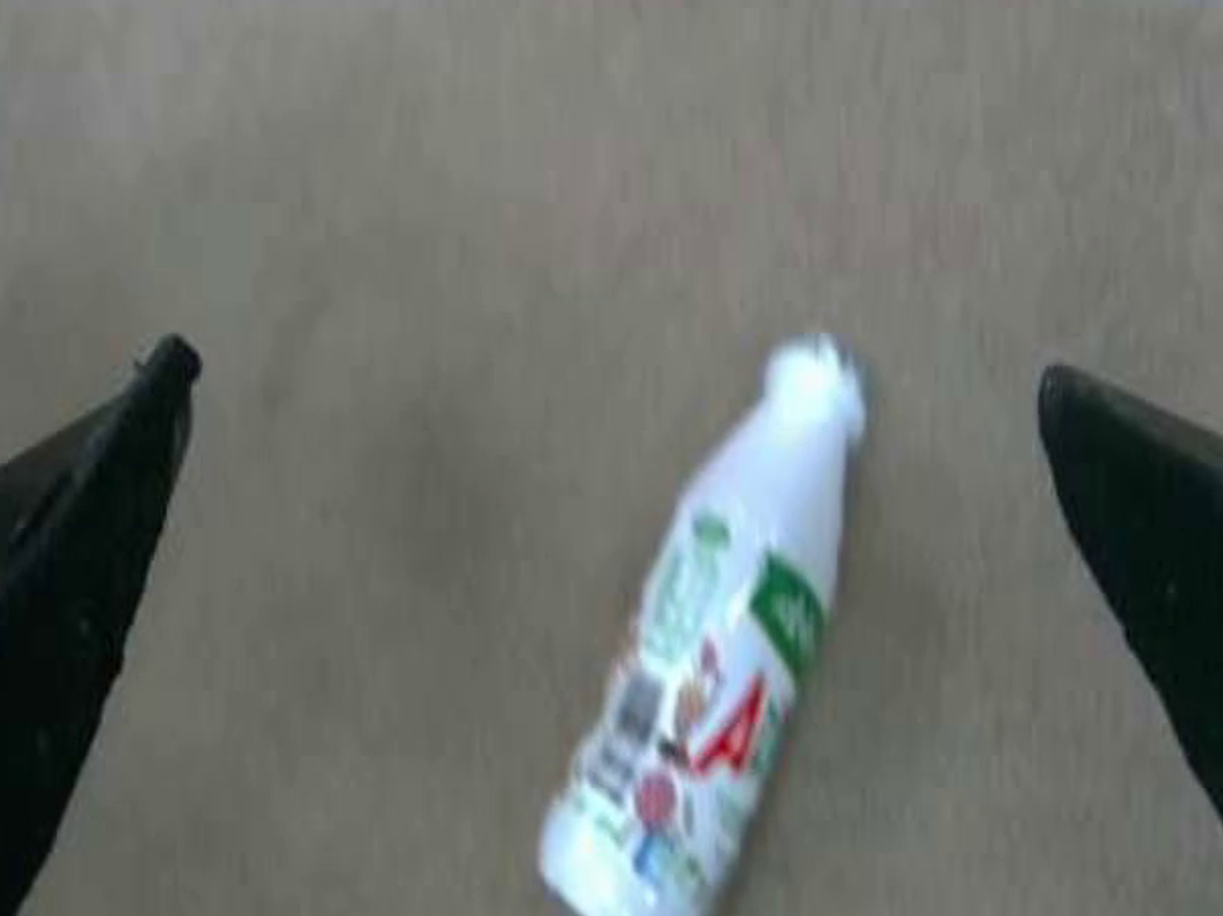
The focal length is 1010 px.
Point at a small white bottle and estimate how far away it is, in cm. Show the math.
Location: (705, 679)
Opposite edges: (635, 615), (805, 682)
Apparent size = sqrt((805 - 635)^2 + (682 - 615)^2) = 183 px
Actual size ≈ 4.6 cm
Depth = focal length * actual size / apparent size = 1010 * 4.6 / 183 = 25.4 cm
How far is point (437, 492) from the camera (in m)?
0.326
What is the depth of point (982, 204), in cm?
31.2
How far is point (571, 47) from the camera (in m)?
0.367
